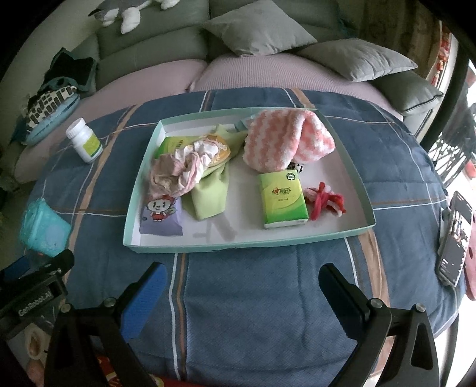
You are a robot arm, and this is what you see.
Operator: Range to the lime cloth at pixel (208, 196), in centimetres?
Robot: About 20.2cm from the camera.
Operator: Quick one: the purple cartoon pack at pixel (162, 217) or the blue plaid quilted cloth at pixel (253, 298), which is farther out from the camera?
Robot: The farther one is the purple cartoon pack.
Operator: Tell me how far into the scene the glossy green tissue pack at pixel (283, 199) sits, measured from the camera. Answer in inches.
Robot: It's about 7.4in away.
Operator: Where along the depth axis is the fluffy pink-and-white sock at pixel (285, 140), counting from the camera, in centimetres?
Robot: Roughly 18.5cm.
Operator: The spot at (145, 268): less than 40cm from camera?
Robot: Yes.
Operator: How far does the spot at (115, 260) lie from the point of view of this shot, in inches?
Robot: About 7.3in.
